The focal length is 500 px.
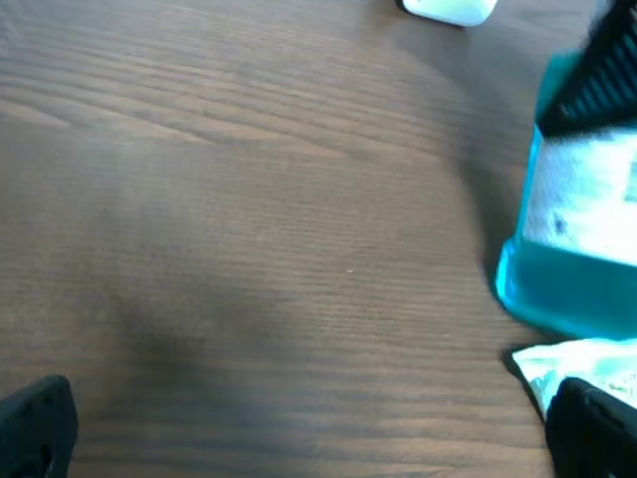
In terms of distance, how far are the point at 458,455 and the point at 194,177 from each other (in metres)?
0.18

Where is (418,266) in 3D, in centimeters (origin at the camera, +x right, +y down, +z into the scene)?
(5.3, 1.5, 27.1)

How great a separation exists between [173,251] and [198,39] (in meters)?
0.17

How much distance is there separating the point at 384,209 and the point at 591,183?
10.6 centimetres

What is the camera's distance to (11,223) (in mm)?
218

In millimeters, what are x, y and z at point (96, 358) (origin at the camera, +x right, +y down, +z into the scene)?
(-87, 47, 196)

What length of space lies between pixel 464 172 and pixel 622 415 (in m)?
0.27

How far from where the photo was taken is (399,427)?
0.22m

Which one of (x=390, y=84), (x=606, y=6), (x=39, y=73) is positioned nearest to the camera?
(x=606, y=6)

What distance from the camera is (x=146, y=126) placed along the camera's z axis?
0.27 m

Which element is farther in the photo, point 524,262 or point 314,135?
point 314,135

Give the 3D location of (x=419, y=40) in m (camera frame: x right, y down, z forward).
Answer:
(0.084, -0.165, 0.415)

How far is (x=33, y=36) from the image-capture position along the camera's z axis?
29.0 cm

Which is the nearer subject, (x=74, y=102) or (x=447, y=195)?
(x=74, y=102)

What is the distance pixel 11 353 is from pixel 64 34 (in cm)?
20.5

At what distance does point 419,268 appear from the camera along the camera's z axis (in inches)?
10.64

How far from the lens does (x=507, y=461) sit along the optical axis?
22.1cm

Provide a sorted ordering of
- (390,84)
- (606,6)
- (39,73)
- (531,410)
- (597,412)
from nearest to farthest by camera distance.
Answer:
(597,412) < (606,6) < (531,410) < (39,73) < (390,84)

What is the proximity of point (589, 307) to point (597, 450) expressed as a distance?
0.580 feet

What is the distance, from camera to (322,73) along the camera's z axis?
0.35 meters

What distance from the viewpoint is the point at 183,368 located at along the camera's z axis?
20.4 centimetres

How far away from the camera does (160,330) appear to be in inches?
8.25

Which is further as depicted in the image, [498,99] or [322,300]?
[498,99]
